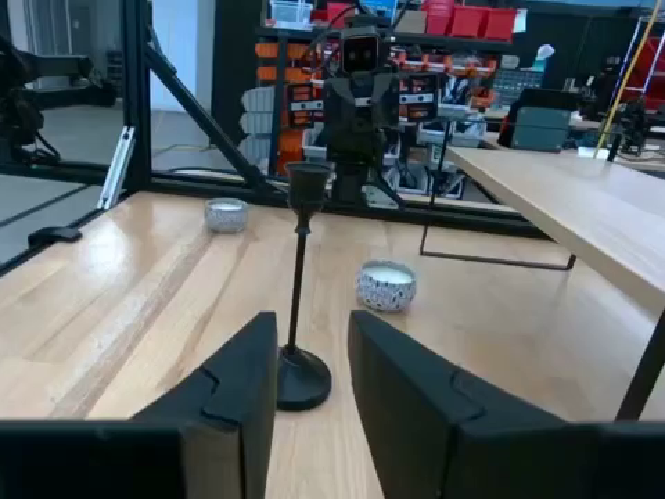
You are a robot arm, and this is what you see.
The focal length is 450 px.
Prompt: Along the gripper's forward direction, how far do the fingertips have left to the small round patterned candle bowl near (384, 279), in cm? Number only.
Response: 31.7

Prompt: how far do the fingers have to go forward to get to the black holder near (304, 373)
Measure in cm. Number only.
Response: 19.4

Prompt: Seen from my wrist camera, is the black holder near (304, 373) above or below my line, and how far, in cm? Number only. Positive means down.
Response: 15.3

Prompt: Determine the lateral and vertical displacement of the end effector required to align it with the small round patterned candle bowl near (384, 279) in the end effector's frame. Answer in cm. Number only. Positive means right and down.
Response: 10.6, 12.9

